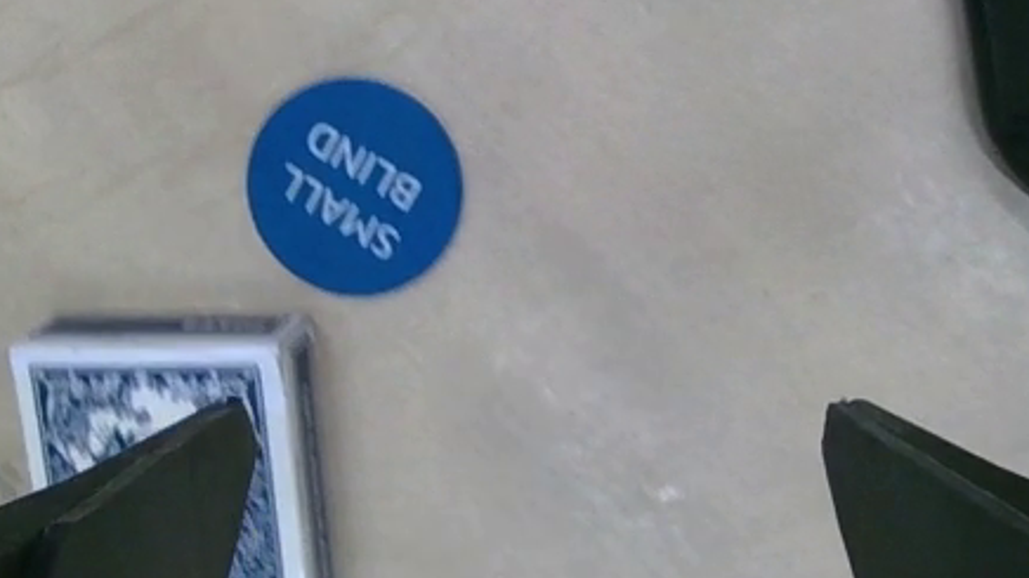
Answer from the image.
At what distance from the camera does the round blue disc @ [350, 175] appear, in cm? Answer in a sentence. Relative to the camera, the round blue disc @ [350, 175] sits at a depth of 22.7 centimetres.
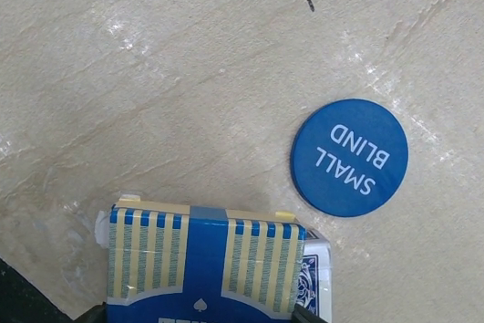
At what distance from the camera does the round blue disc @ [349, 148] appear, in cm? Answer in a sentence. Relative to the camera, the round blue disc @ [349, 148] sits at a depth of 16.3 centimetres.
